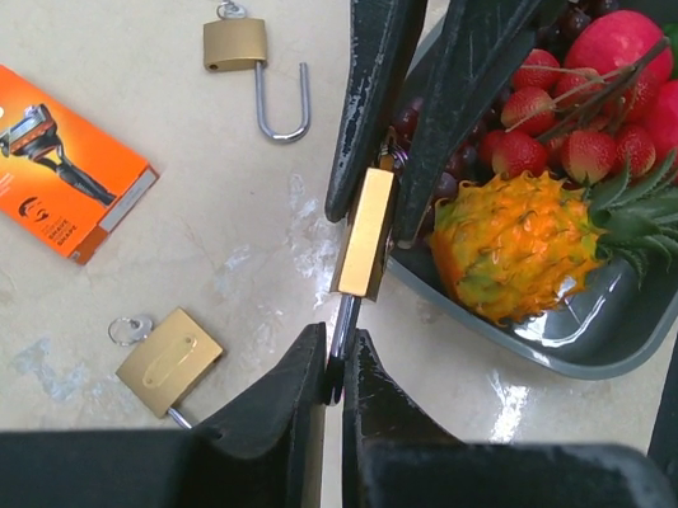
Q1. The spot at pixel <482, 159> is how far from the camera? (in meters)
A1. It's roughly 0.379 meters from the lens.

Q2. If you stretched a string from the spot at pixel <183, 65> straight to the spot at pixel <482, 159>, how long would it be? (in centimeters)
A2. Best guess: 28.9 centimeters.

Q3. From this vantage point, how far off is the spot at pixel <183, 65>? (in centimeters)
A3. It's 46.7 centimeters away.

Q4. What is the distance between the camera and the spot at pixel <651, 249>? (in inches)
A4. Around 13.0 inches.

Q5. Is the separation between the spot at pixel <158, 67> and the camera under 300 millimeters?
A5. no

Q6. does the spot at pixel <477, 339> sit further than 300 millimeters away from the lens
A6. yes

